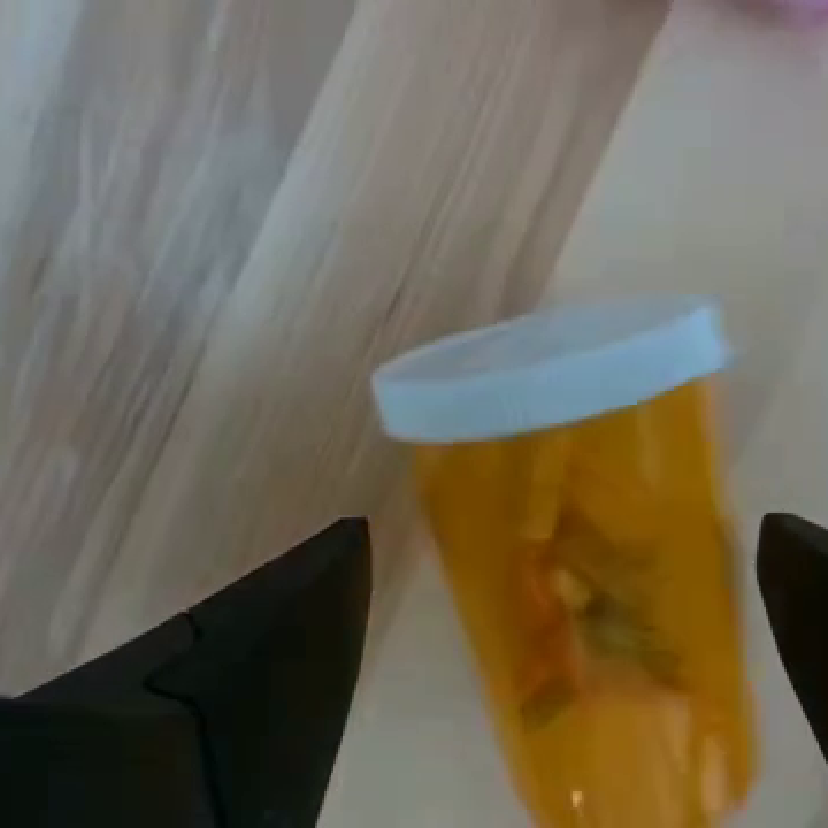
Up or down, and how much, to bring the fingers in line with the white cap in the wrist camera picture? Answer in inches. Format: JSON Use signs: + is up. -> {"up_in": 1.1}
